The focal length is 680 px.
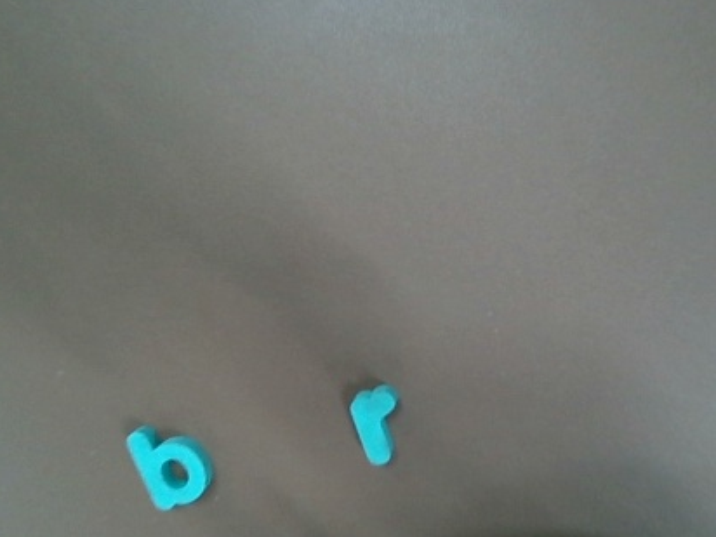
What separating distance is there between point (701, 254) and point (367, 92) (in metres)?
0.123

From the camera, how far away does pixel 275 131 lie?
23.6 centimetres

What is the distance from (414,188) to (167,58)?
96mm

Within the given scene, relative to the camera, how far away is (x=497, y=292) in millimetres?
230

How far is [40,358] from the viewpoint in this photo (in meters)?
0.259

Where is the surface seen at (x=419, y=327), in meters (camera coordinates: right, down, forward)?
(0.022, 0.021, 0.235)

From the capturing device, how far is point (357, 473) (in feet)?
0.800

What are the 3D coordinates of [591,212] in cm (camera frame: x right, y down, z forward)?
(7.8, -1.8, 22.2)

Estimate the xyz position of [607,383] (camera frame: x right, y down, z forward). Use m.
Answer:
(0.086, 0.040, 0.227)

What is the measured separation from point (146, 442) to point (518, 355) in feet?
0.457

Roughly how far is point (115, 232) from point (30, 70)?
63 mm

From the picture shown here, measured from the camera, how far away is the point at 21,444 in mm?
264

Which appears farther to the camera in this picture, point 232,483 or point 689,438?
point 232,483

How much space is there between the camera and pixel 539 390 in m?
0.231

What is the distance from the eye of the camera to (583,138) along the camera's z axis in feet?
0.724

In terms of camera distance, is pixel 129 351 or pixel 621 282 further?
pixel 129 351

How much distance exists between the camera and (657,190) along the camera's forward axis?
8.60 inches

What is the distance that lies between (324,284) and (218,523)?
0.103 metres

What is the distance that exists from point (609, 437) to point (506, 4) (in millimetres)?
150

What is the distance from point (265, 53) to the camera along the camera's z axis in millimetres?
234

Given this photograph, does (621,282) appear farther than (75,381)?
No
